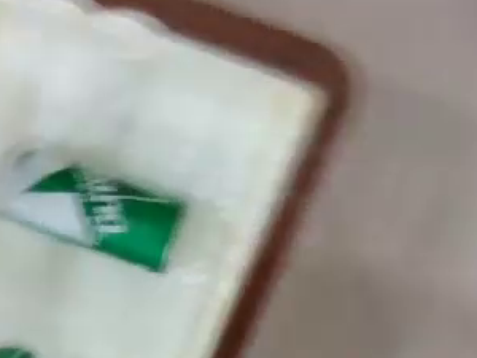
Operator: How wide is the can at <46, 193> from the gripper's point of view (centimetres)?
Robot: approx. 4.8 cm
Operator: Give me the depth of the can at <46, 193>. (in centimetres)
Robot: approx. 36.5 cm
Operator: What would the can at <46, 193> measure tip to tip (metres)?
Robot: approx. 0.123 m
